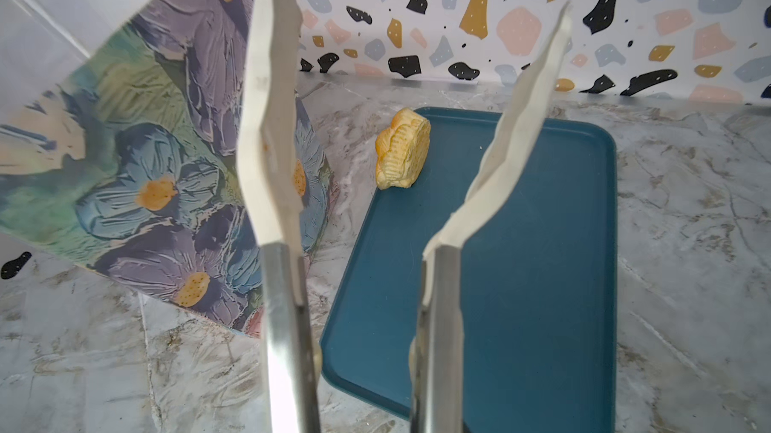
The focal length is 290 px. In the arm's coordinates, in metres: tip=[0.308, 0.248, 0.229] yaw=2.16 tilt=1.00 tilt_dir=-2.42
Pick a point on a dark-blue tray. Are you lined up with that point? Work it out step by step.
Dark-blue tray: at (542, 304)
Where the gripper would land, going straight down: (407, 418)
Gap right in the picture ~ 0.143 m
Gap up in the picture ~ 0.095 m
Picture right, in the arm's axes = (cos(yaw), sin(yaw)) = (cos(2.16), sin(2.16)) = (-0.556, 0.831)
Picture up, in the arm's axes = (-sin(yaw), cos(yaw)) = (-0.831, -0.556)
Move = gap right * picture right + gap up * picture up = 0.143 * (-0.556, 0.831) + 0.095 * (-0.831, -0.556) = (-0.158, 0.066) m
New position = tip + move = (0.308, 0.248) + (-0.158, 0.066) = (0.150, 0.314) m
Distance to move = sqrt((-0.158)**2 + 0.066**2) = 0.171 m
Lined up (within 0.02 m)? 0.171 >= 0.02, so no
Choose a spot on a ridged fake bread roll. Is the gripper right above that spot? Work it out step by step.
Ridged fake bread roll: at (402, 150)
Where the gripper would land, going straight down: (407, 418)
Gap right in the picture ~ 0.017 m
Gap up in the picture ~ 0.243 m
Picture right, in the arm's axes = (cos(yaw), sin(yaw)) = (cos(2.16), sin(2.16)) = (-0.556, 0.831)
Picture up, in the arm's axes = (-sin(yaw), cos(yaw)) = (-0.831, -0.556)
Move = gap right * picture right + gap up * picture up = 0.017 * (-0.556, 0.831) + 0.243 * (-0.831, -0.556) = (-0.211, -0.121) m
New position = tip + move = (0.308, 0.248) + (-0.211, -0.121) = (0.097, 0.127) m
Distance to move = sqrt((-0.211)**2 + (-0.121)**2) = 0.243 m
Lined up (within 0.02 m)? 0.243 >= 0.02, so no
